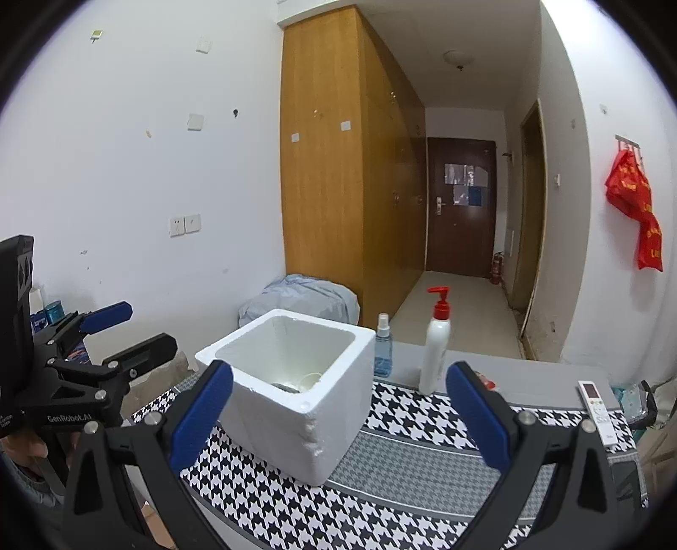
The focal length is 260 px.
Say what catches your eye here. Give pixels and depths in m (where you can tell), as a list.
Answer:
- remote (597, 406)
- spray bottle (383, 347): 0.483 m
- pump bottle (436, 351): 0.402 m
- mat (402, 457): 0.309 m

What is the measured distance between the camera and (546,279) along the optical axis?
144.4 centimetres

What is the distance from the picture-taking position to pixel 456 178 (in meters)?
3.260

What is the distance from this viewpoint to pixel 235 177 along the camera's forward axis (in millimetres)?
1286

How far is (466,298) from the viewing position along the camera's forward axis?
110.85 inches

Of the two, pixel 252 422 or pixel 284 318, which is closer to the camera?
pixel 252 422

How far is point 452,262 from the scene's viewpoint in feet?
12.062

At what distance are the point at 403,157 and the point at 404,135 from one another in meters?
0.245

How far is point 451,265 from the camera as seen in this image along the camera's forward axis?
369.1cm

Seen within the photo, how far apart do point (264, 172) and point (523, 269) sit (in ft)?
8.588

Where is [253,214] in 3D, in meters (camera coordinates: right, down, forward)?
(-0.519, -0.446, 1.469)

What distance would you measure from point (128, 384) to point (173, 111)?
1333mm

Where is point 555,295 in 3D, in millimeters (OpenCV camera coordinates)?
(1388, 51, 1230)

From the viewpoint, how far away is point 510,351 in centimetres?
170.9

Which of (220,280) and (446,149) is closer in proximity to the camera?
(220,280)

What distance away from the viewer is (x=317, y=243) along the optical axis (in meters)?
1.664

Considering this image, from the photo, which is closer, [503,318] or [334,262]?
[334,262]

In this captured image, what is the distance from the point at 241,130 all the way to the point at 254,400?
1.516 meters
